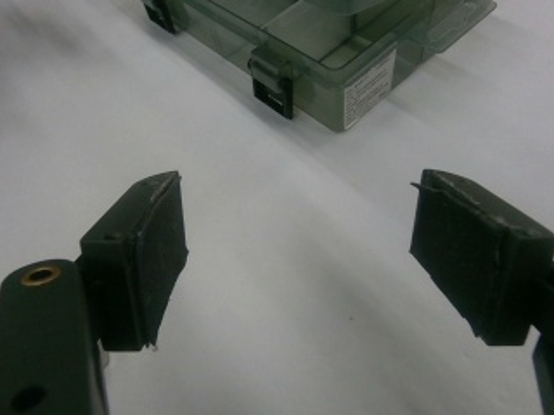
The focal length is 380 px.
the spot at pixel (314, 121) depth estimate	19.4 centimetres
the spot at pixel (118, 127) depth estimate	21.6 centimetres
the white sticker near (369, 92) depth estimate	17.6 centimetres
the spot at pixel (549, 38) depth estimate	20.0 centimetres
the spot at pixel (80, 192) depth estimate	19.5 centimetres
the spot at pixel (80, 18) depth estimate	28.4 centimetres
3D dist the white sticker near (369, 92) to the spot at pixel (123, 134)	13.6 centimetres
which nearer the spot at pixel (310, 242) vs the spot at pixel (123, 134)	the spot at pixel (310, 242)
